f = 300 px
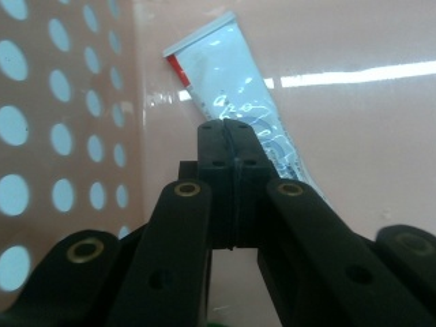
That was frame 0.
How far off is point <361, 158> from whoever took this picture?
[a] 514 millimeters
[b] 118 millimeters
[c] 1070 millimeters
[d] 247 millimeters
[b] 118 millimeters
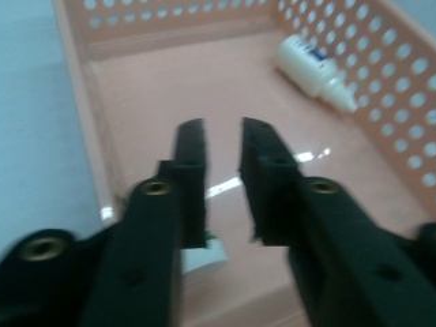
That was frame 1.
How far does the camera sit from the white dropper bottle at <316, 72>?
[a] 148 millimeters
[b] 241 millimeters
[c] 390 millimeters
[b] 241 millimeters
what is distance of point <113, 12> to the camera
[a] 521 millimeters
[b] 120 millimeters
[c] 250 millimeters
[c] 250 millimeters
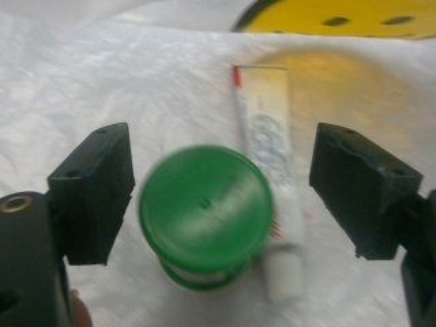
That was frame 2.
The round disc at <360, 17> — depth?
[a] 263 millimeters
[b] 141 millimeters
[b] 141 millimeters
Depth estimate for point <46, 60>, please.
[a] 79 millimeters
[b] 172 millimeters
[b] 172 millimeters
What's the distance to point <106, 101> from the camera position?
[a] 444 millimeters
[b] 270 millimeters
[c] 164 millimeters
[c] 164 millimeters
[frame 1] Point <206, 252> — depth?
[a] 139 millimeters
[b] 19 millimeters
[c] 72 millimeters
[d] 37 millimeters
[a] 139 millimeters
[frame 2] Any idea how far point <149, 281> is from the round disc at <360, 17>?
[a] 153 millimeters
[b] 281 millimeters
[a] 153 millimeters
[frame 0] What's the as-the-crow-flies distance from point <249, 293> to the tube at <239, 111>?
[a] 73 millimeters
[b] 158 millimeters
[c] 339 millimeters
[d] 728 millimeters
[a] 73 millimeters
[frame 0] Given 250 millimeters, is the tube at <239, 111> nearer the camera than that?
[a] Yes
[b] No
[a] Yes
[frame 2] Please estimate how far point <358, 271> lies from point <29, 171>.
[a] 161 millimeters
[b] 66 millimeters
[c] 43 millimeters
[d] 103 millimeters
[a] 161 millimeters
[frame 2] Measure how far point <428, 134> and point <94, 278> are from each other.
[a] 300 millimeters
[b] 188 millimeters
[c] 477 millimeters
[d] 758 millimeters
[b] 188 millimeters
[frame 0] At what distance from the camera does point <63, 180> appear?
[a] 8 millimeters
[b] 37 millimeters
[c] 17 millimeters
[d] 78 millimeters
[d] 78 millimeters
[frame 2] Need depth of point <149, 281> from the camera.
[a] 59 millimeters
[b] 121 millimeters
[b] 121 millimeters
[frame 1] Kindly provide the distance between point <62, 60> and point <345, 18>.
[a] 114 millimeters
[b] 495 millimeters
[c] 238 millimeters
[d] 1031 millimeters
[c] 238 millimeters
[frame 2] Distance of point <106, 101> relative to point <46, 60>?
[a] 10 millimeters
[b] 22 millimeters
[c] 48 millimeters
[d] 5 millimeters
[c] 48 millimeters
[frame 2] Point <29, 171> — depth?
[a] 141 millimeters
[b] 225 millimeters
[a] 141 millimeters
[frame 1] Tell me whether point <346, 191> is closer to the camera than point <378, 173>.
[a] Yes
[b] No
[a] Yes
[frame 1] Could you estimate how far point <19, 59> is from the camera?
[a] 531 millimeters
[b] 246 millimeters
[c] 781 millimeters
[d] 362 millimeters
[b] 246 millimeters
